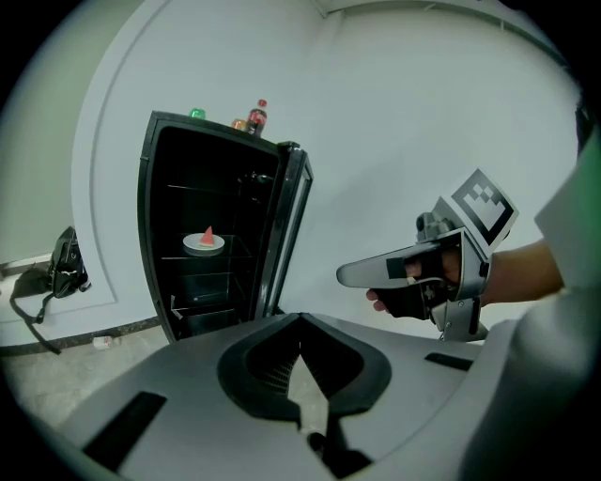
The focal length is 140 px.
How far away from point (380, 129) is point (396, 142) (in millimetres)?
111

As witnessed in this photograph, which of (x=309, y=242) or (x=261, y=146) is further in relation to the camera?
(x=309, y=242)

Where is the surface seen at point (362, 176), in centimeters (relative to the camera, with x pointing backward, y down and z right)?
(-65.1, -33.4, 30.9)

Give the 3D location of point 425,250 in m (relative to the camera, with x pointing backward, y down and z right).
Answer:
(-0.104, 0.008, 0.111)

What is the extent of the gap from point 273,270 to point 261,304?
176mm

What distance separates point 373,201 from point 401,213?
0.478 ft

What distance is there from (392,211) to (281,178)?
52.2 centimetres

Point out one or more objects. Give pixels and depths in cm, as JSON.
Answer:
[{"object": "red watermelon wedge", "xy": [204, 240], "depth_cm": 46.7}]

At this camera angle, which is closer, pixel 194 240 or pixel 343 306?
pixel 194 240

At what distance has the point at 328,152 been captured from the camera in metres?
0.74

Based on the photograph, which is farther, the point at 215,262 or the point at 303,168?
the point at 215,262

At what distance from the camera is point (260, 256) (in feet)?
1.67

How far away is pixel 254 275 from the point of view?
539 millimetres

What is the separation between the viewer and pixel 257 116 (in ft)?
1.23

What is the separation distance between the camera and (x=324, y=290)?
2.859ft

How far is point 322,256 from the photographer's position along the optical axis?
0.85 meters

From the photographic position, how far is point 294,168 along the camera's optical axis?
1.303 feet

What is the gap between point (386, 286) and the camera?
0.407 ft
